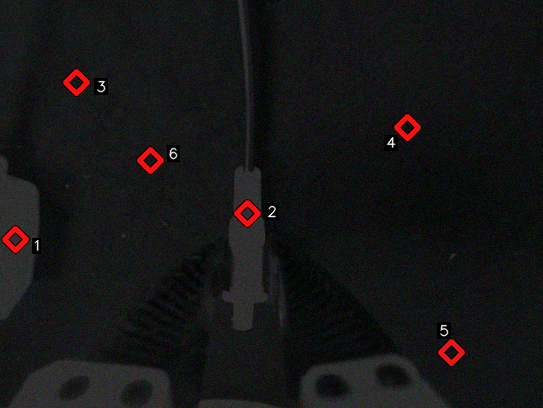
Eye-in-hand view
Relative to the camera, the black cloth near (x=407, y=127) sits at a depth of 0.108 m.
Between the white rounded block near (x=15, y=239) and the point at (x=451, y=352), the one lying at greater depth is the point at (x=451, y=352).
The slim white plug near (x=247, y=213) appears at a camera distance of 0.117 m.
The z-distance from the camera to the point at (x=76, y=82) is 0.106 m.
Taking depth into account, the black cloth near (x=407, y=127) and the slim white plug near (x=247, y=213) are 0.052 m apart.
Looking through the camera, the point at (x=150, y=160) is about 0.117 m away.
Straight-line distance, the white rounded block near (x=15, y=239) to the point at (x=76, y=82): 0.052 m.
